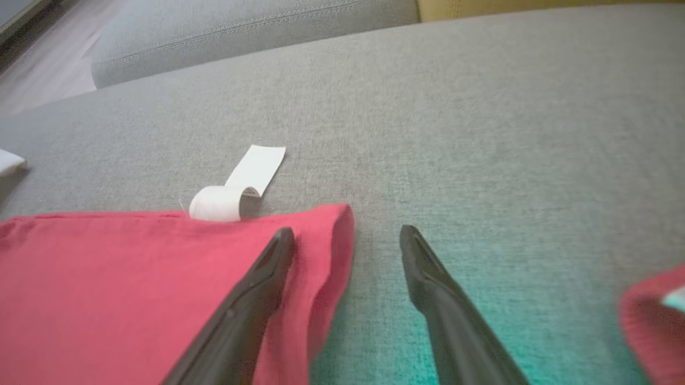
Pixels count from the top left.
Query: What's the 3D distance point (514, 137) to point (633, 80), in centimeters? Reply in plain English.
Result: As the crow flies, point (514, 137) to point (633, 80) is 9.1 centimetres.
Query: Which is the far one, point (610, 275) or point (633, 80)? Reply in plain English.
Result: Out of point (610, 275) and point (633, 80), the one further from the camera is point (633, 80).
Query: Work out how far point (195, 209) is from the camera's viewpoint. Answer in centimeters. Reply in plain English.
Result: The distance between the lens and point (195, 209) is 12.7 centimetres.
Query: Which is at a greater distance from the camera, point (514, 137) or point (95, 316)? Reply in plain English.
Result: Of point (514, 137) and point (95, 316), the one farther from the camera is point (514, 137).
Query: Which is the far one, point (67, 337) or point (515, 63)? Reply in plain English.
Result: Measured from the camera, the farther of point (67, 337) and point (515, 63) is point (515, 63).
